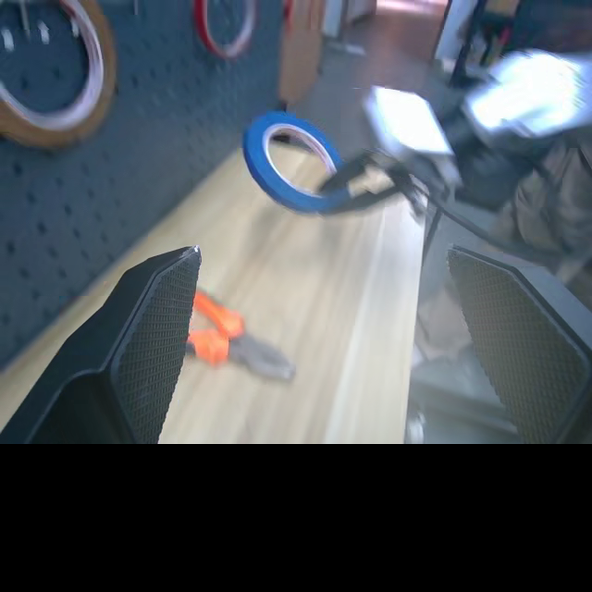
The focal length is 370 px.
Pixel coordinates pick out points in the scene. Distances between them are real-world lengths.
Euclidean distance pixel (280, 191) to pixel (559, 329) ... 0.25 meters
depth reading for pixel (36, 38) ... 0.21 meters
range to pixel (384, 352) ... 0.32 meters
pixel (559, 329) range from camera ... 0.06 meters
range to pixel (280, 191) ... 0.31 meters
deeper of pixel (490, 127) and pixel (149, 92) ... pixel (149, 92)
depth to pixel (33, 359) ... 0.27 meters
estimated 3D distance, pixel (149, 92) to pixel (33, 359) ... 0.24 meters
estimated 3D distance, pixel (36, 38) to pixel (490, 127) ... 0.29 meters
